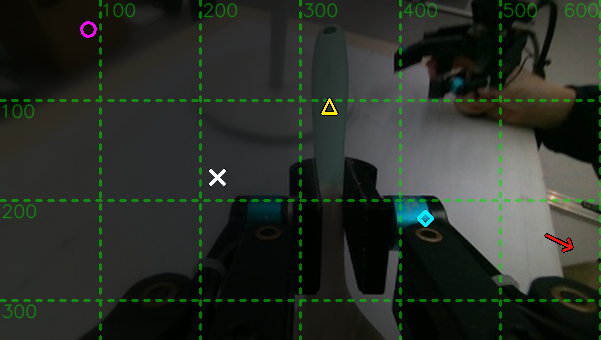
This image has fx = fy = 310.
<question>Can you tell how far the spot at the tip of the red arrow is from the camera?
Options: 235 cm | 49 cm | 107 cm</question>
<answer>107 cm</answer>
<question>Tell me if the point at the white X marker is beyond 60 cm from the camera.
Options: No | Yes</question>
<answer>No</answer>
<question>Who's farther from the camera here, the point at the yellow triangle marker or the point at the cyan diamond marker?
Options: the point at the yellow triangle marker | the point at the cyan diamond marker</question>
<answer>the point at the yellow triangle marker</answer>
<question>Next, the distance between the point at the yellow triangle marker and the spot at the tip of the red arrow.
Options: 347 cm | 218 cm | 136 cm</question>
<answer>136 cm</answer>
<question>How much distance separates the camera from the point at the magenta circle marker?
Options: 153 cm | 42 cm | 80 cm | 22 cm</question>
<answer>153 cm</answer>
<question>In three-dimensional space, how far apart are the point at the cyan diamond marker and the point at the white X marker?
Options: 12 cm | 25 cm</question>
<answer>25 cm</answer>
